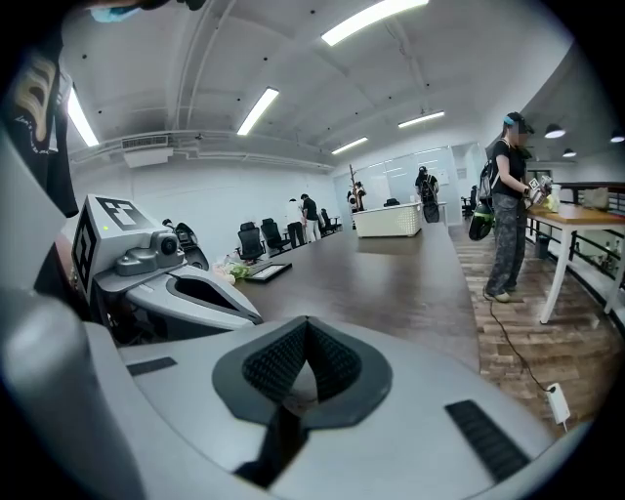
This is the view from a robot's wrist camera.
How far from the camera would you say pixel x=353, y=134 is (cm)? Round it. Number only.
421
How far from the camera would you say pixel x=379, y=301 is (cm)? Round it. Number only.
25
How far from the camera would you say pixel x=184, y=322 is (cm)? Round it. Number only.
8
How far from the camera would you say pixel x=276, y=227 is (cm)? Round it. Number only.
407
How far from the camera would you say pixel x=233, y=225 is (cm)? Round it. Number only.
341
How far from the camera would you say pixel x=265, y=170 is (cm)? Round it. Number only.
397
